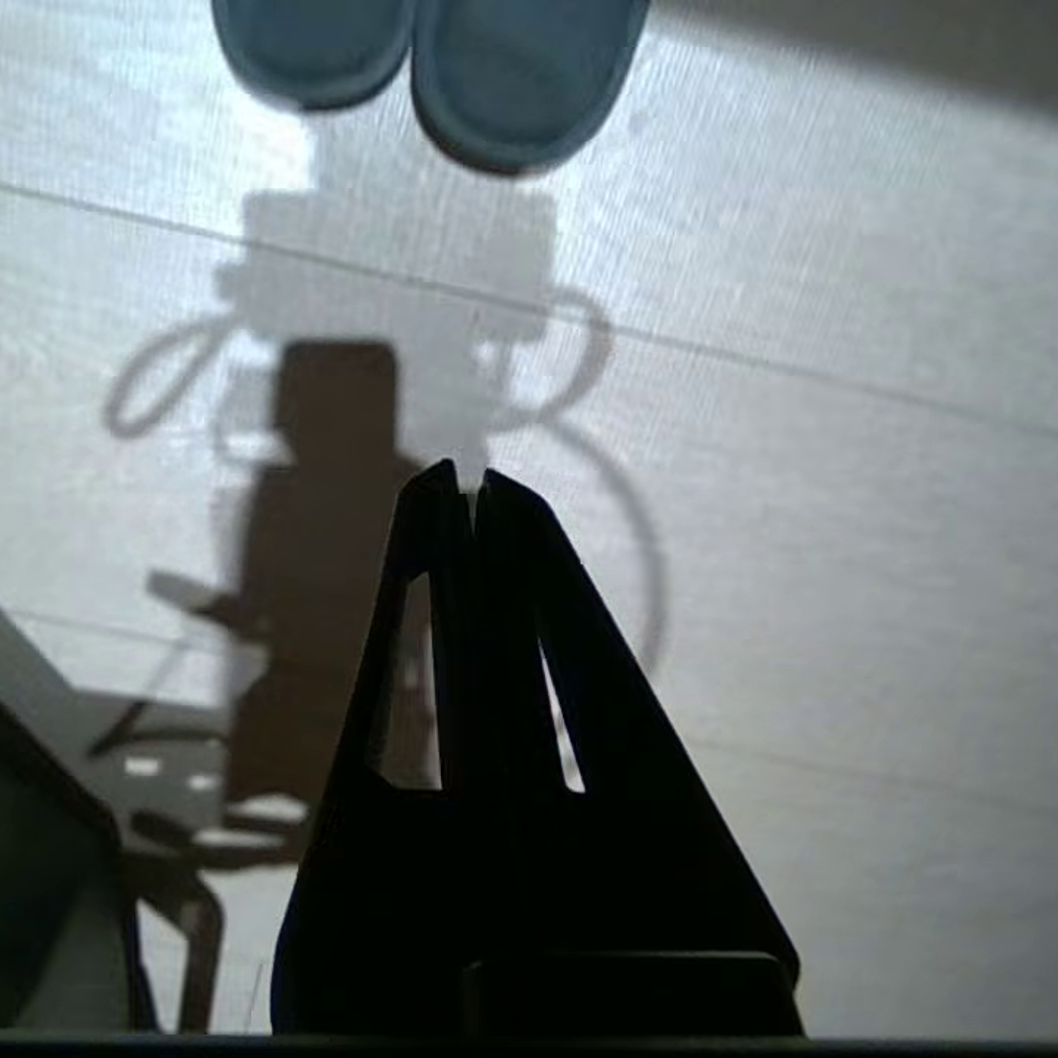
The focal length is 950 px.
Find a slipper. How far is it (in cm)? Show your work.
Pixel: (519, 60)
Opposite edges: (413, 87), (620, 87)
Apparent size = 620 - 413 = 207 px
True size ≈ 7.7 cm
Distance from the camera = focal length * true size / apparent size = 950 * 7.7 / 207 = 35.3 cm
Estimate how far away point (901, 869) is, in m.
0.523
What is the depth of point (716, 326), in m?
0.410
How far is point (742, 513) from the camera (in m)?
0.443
